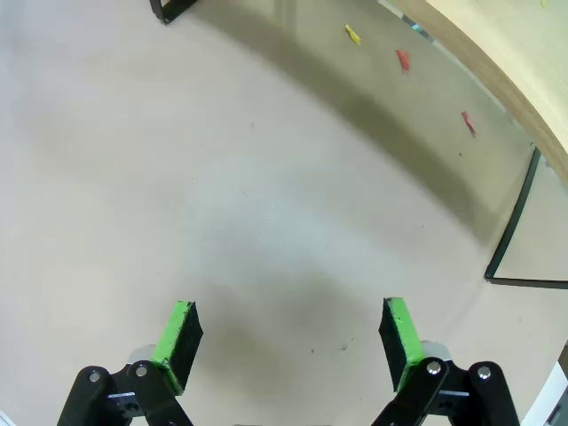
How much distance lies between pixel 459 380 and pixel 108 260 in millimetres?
245

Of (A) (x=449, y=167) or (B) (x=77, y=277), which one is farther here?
(A) (x=449, y=167)

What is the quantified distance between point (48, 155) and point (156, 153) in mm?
108

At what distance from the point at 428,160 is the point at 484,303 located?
0.496 feet

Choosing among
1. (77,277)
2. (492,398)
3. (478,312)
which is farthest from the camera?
(478,312)

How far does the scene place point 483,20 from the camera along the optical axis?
0.101 m

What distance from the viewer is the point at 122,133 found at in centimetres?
23.7

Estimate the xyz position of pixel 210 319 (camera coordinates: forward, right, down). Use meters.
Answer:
(0.235, -0.057, 0.077)

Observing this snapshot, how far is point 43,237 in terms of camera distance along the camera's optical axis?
22.2 cm

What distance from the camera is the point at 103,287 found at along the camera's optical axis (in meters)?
0.226

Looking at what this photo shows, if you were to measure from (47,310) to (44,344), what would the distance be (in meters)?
0.034

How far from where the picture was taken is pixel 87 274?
0.225 m

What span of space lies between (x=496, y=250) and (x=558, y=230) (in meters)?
0.125

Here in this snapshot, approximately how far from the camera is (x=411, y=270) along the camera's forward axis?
0.258m

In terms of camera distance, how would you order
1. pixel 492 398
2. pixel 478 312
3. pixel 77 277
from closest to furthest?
1. pixel 492 398
2. pixel 77 277
3. pixel 478 312

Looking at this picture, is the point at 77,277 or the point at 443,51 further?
the point at 443,51

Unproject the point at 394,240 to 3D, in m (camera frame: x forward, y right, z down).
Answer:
(0.258, 0.092, 0.017)

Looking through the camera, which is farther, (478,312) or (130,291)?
(478,312)

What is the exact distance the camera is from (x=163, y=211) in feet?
0.777

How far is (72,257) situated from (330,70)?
275mm

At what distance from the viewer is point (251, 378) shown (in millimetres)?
235

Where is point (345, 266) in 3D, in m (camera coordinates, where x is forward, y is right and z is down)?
(0.251, 0.049, 0.037)

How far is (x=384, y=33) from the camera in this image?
27.4 centimetres
